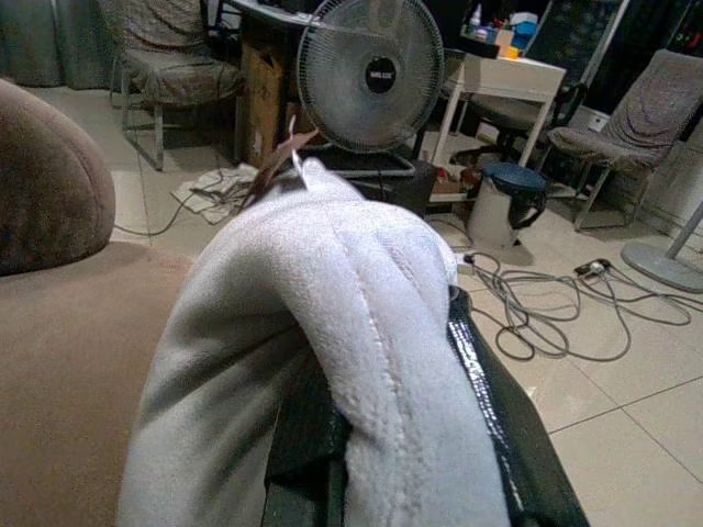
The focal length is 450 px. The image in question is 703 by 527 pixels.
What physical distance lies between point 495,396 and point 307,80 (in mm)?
1307

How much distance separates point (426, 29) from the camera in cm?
130.7

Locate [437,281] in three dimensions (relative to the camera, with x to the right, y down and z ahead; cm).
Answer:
(1.3, 0.3, 7.1)

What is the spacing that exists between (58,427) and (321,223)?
519 mm

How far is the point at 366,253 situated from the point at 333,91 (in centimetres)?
129.9

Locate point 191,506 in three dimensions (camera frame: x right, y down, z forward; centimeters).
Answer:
(-3.2, 4.8, 8.8)

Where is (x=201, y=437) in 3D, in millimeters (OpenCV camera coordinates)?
(-32, 36, 92)

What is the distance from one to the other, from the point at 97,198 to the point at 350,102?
0.78 metres

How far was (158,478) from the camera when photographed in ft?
0.30

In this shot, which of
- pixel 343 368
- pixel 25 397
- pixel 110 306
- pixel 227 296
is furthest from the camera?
pixel 110 306

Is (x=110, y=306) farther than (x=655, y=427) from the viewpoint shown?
No

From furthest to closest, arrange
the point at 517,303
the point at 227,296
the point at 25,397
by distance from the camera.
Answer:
the point at 517,303
the point at 25,397
the point at 227,296

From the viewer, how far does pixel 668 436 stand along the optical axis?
118.4 centimetres

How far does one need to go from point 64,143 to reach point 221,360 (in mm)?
744

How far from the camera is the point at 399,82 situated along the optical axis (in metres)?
1.32

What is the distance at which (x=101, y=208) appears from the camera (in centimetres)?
74.6

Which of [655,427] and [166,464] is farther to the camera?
[655,427]

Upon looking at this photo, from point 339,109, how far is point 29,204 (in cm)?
85.4

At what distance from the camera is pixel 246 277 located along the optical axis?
0.08 meters

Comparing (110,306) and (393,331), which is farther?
(110,306)

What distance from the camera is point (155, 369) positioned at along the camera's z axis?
0.10m

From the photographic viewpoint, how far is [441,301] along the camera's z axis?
0.07 m

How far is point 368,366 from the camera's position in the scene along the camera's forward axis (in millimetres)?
58
